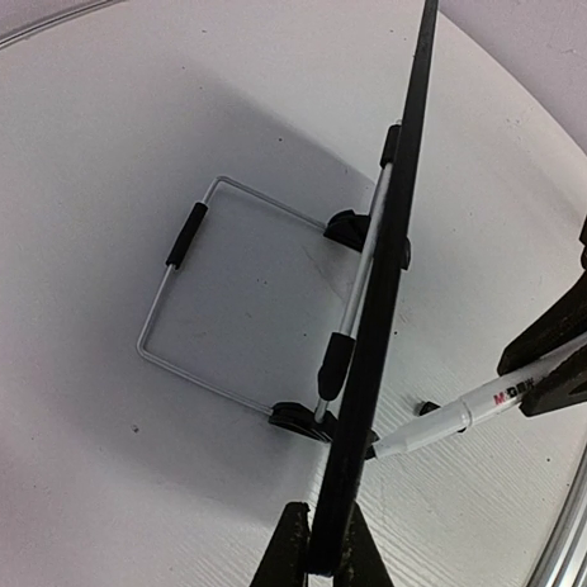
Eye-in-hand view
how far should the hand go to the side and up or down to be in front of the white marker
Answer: 0.053 m to the right and 0.009 m up to line up with the white marker.
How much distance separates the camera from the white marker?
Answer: It's about 0.121 m away.
